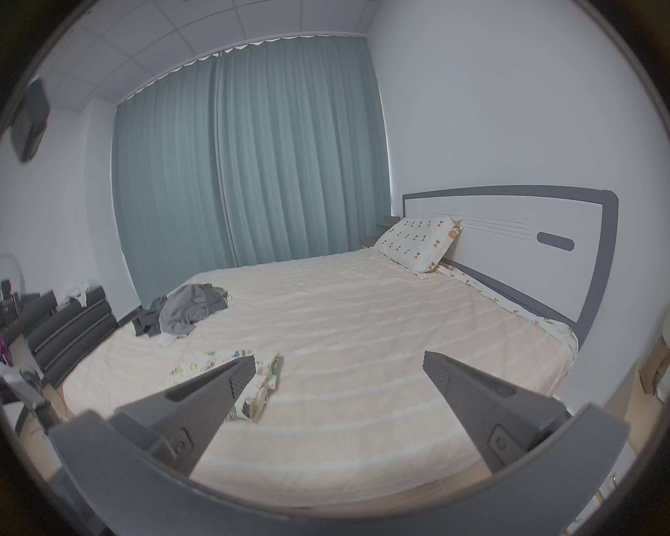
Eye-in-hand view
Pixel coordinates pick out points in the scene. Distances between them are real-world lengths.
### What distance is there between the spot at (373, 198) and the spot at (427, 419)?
186.4 cm

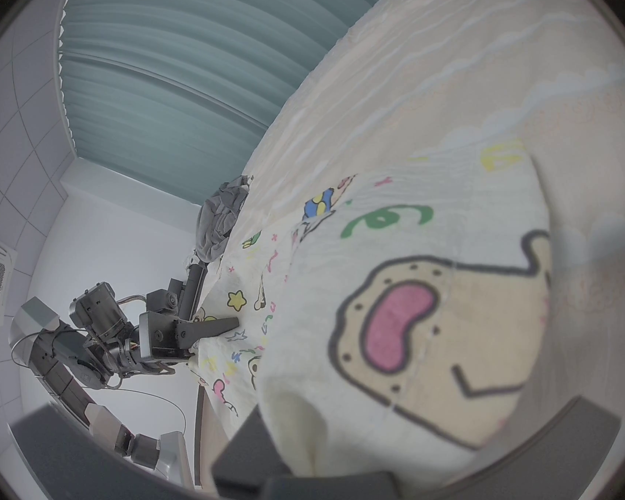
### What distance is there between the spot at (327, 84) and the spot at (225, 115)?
138.5 cm

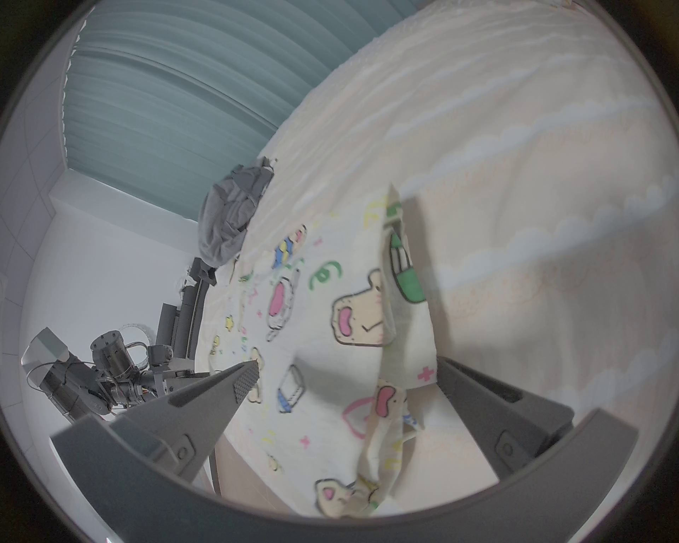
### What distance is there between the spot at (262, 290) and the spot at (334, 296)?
9.8 cm

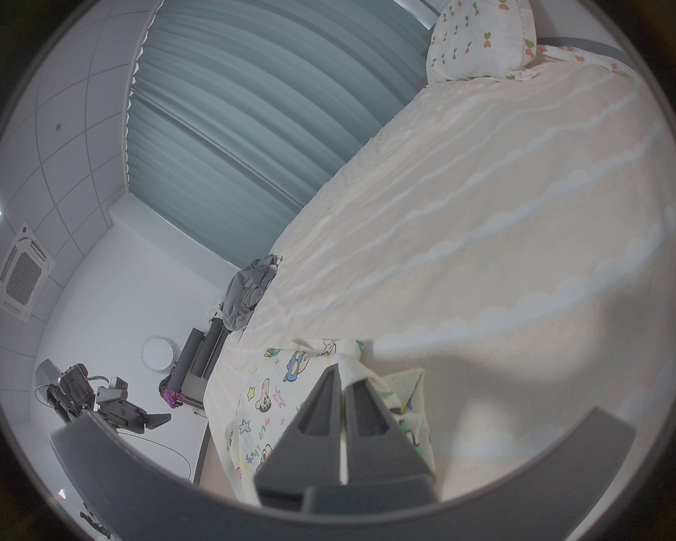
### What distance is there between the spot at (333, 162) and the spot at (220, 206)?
137.5 cm

